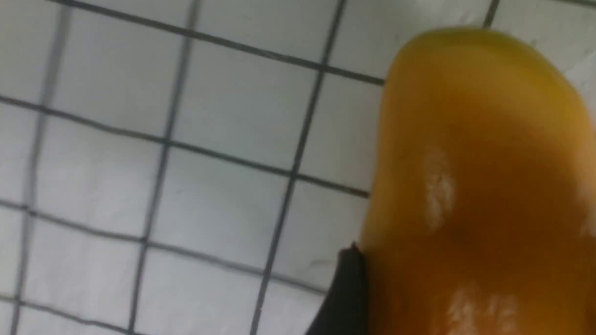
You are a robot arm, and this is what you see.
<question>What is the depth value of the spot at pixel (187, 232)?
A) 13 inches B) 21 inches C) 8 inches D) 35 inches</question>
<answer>C)</answer>
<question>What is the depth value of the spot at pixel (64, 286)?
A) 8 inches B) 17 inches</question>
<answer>A)</answer>
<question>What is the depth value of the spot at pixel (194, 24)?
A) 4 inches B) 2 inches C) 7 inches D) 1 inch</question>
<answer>C)</answer>
